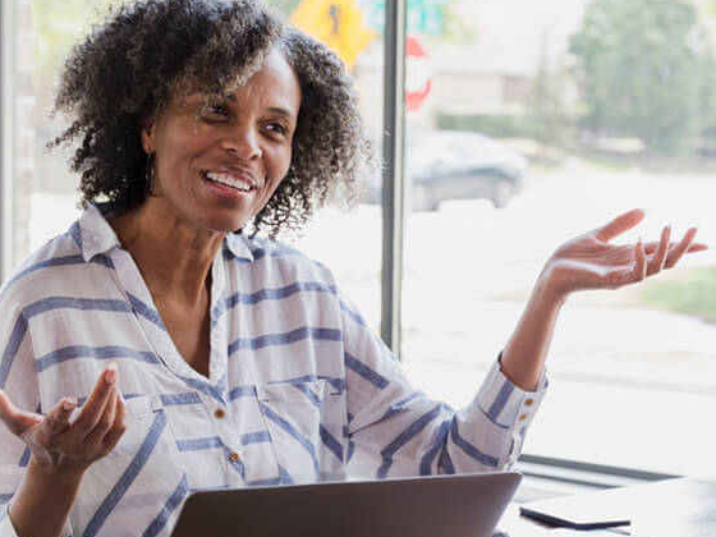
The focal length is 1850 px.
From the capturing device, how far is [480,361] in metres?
3.90

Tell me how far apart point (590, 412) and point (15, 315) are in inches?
74.9

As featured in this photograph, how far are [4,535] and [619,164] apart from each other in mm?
2007

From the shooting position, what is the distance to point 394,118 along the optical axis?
3945 mm

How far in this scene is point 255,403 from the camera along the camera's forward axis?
2158 mm

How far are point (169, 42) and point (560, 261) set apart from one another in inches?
22.0

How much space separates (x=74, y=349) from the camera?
2.04 m

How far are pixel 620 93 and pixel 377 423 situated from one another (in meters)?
1.47

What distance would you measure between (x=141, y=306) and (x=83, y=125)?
1.17ft

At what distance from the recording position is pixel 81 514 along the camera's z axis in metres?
1.99

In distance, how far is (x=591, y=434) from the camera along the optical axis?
3748 mm

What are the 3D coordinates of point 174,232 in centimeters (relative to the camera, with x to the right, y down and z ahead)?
(-22, -4, 221)

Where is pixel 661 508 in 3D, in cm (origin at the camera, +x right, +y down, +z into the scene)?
(39, 31, 241)

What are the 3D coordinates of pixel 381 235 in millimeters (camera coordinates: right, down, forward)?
(49, -70, 3998)

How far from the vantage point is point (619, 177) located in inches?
142

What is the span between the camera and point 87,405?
1650 mm

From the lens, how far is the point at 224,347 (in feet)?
7.10

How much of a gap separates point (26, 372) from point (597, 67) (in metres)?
1.85
